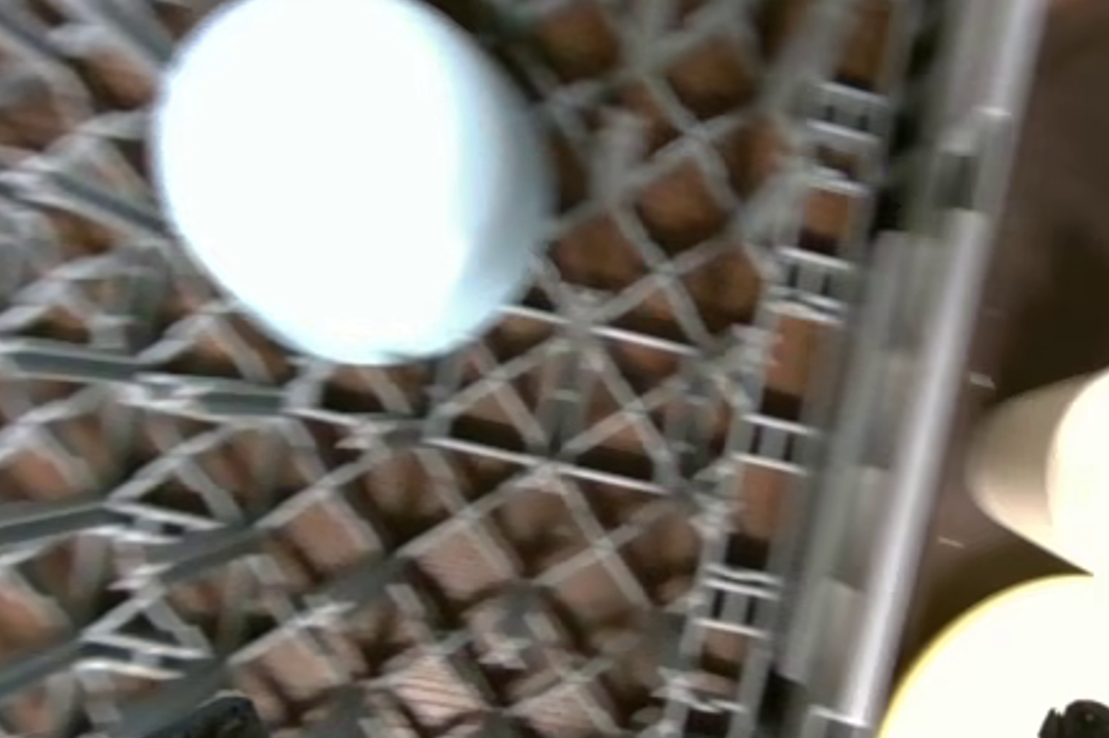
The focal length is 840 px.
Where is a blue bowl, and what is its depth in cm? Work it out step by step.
Position in the image: (352, 172)
Endpoints: (226, 292), (474, 43)
Span in pixels = √((474 - 226)² + (292 - 43)²) = 351 px
True span ≈ 10.4 cm
Depth = focal length × true span / span in pixels = 840 × 10.4 / 351 = 24.9 cm
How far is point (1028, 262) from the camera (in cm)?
35.2
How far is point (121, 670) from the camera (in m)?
0.321
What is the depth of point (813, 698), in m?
0.276
